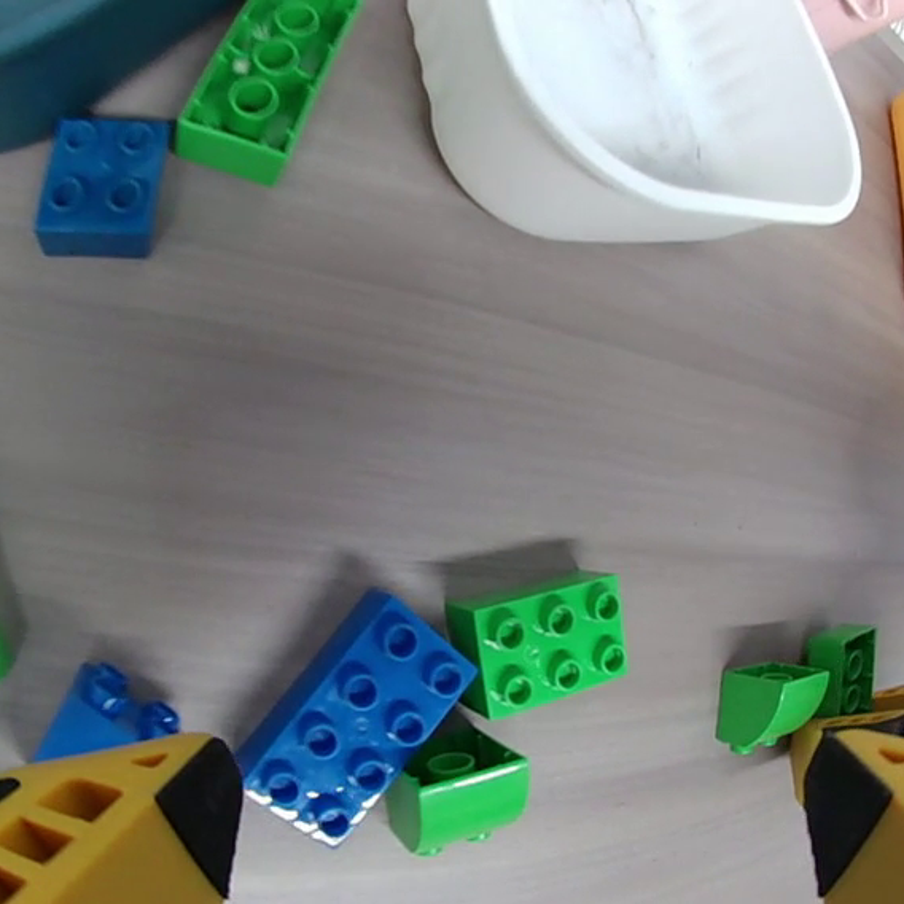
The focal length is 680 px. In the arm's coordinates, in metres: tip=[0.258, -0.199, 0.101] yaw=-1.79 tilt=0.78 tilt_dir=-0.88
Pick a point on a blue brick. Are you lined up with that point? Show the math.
Blue brick: at (385, 680)
Going straight down, the gripper lands at: (354, 702)
Offset right in the image ≈ 0.009 m
Offset up in the image ≈ 0.004 m
Image right, in the arm's axes = (cos(yaw), sin(yaw)) = (cos(-1.79), sin(-1.79)) = (-0.217, -0.976)
Image up, in the arm's axes = (-sin(yaw), cos(yaw)) = (0.976, -0.217)
Move = offset right × image right + offset up × image up = 0.009 × (-0.217, -0.976) + 0.004 × (0.976, -0.217) = (0.002, -0.010) m
New position = tip + move = (0.258, -0.199) + (0.002, -0.010) = (0.260, -0.209) m
Length of the move = √(0.002² + (-0.010)²) = 0.010 m
Lined up (within 0.02 m)? 0.010 < 0.02, so yes
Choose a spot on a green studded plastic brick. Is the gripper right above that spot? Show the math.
Green studded plastic brick: at (244, 118)
Going straight down, the gripper lands at: (354, 702)
Offset right in the image ≈ -0.039 m
Offset up in the image ≈ 0.142 m
Image right, in the arm's axes = (cos(yaw), sin(yaw)) = (cos(-1.79), sin(-1.79)) = (-0.217, -0.976)
Image up, in the arm's axes = (-sin(yaw), cos(yaw)) = (0.976, -0.217)
Move = offset right × image right + offset up × image up = -0.039 × (-0.217, -0.976) + 0.142 × (0.976, -0.217) = (0.147, 0.007) m
New position = tip + move = (0.258, -0.199) + (0.147, 0.007) = (0.405, -0.192) m
Length of the move = √(0.147² + 0.007²) = 0.147 m
Lined up (within 0.02 m)? 0.147 ≥ 0.02, so no
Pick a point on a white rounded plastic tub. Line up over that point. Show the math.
White rounded plastic tub: at (744, 153)
Going straight down, the gripper lands at: (354, 702)
Offset right in the image ≈ 0.156 m
Offset up in the image ≈ 0.199 m
Image right, in the arm's axes = (cos(yaw), sin(yaw)) = (cos(-1.79), sin(-1.79)) = (-0.217, -0.976)
Image up, in the arm's axes = (-sin(yaw), cos(yaw)) = (0.976, -0.217)
Move = offset right × image right + offset up × image up = 0.156 × (-0.217, -0.976) + 0.199 × (0.976, -0.217) = (0.160, -0.195) m
New position = tip + move = (0.258, -0.199) + (0.160, -0.195) = (0.418, -0.394) m
Length of the move = √(0.160² + (-0.195)²) = 0.252 m
Lined up to begin with (within 0.02 m)? 0.252 ≥ 0.02, so no
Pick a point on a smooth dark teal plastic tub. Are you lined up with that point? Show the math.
Smooth dark teal plastic tub: at (32, 69)
Going straight down, the gripper lands at: (354, 702)
Offset right in the image ≈ -0.095 m
Offset up in the image ≈ 0.132 m
Image right, in the arm's axes = (cos(yaw), sin(yaw)) = (cos(-1.79), sin(-1.79)) = (-0.217, -0.976)
Image up, in the arm's axes = (-sin(yaw), cos(yaw)) = (0.976, -0.217)
Move = offset right × image right + offset up × image up = -0.095 × (-0.217, -0.976) + 0.132 × (0.976, -0.217) = (0.149, 0.064) m
New position = tip + move = (0.258, -0.199) + (0.149, 0.064) = (0.407, -0.135) m
Length of the move = √(0.149² + 0.064²) = 0.162 m
Lined up (within 0.02 m)? 0.162 ≥ 0.02, so no
